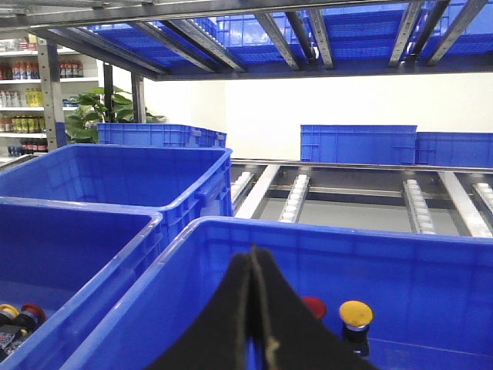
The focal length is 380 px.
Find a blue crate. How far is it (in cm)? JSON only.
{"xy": [382, 144], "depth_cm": 143.6}
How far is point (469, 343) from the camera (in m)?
0.481
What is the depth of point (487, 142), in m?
1.663
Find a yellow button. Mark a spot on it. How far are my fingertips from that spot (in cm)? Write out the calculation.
Where the fingertips would meet: at (253, 280), depth ≈ 11.7 cm
Yellow button: at (357, 314), depth ≈ 45.6 cm
Ahead = object depth - fingertip depth = 45.6 - 11.7 = 33.9 cm
Right of the fingertips ≈ 13.2 cm
Down from the fingertips ≈ 13.3 cm
Total distance = √(ahead² + right² + down²) = √(33.9² + 13.2² + 13.3²) = 38.7 cm
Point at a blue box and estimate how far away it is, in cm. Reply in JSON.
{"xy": [425, 284], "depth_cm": 47.0}
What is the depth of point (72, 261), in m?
0.615
